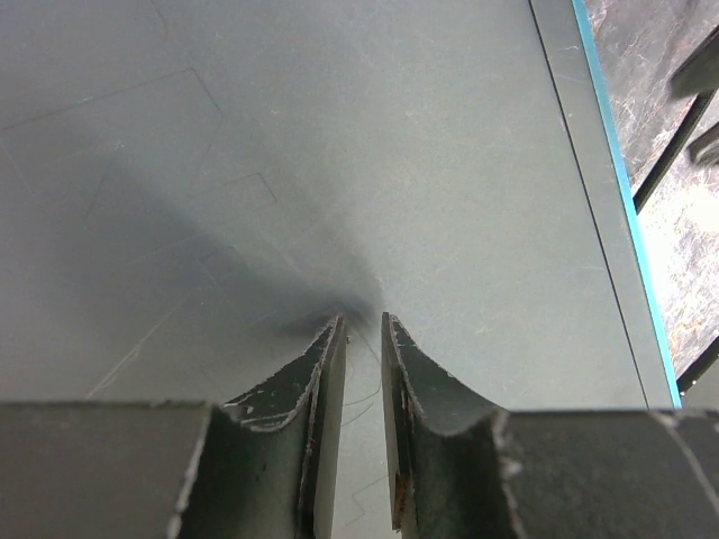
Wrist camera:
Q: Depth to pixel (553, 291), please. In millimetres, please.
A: About 179 millimetres.
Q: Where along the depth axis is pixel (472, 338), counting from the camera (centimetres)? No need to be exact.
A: Somewhere near 17 centimetres.
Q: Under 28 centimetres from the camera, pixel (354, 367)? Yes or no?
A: yes
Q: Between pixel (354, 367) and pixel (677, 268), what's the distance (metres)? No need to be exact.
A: I'd say 0.24 metres.
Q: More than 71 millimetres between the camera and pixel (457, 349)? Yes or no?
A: yes
